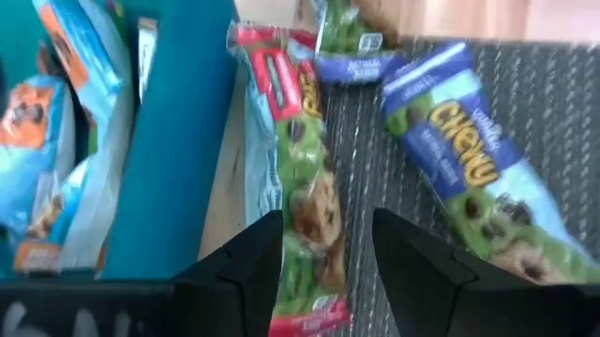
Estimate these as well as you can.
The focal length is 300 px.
1. Is a rightward move in the image the correct choice for getting from the blue-green bar at (x=473, y=178) to the red-green bar at (x=305, y=178)?
No.
2. Using only one horizontal arrow key, which one, left or right, walks a crosshair from the blue-green bar at (x=473, y=178) onto the red-green bar at (x=305, y=178)?
Left.
